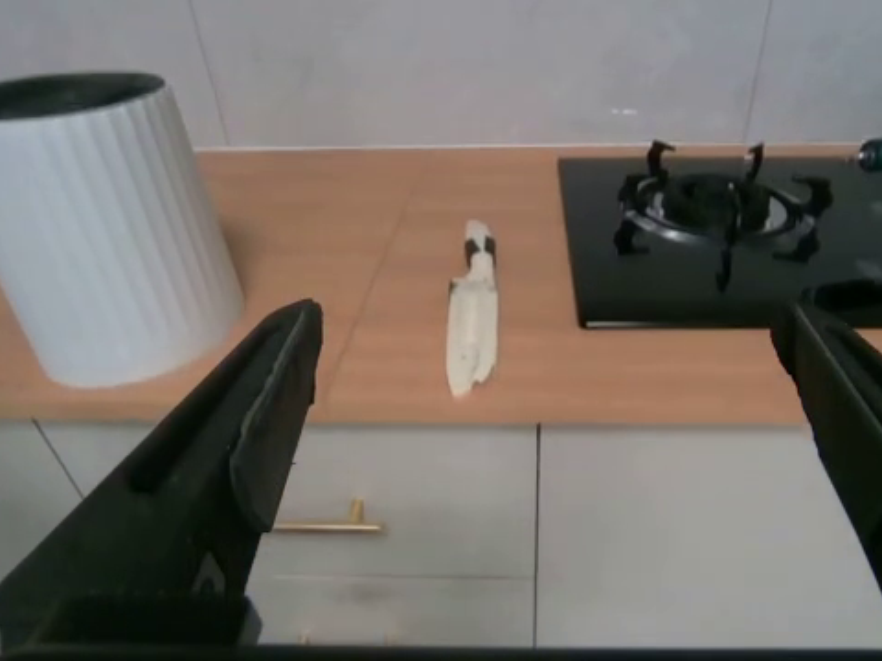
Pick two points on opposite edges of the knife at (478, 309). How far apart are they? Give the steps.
Physical size: about 4.4 cm
Edges: (449, 308), (499, 311)
Apparent size = sqrt((499 - 449)^2 + (311 - 308)^2) = 50 px
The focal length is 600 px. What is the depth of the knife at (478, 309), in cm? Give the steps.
Distance = focal length * physical size / apparent size = 600 * 4.4 / 50 = 52.8 cm
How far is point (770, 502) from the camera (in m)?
0.520
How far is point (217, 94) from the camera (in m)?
0.893
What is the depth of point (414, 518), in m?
0.537
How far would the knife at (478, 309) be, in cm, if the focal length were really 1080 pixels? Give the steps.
Distance = focal length * physical size / apparent size = 1080 * 4.4 / 50 = 95.0 cm
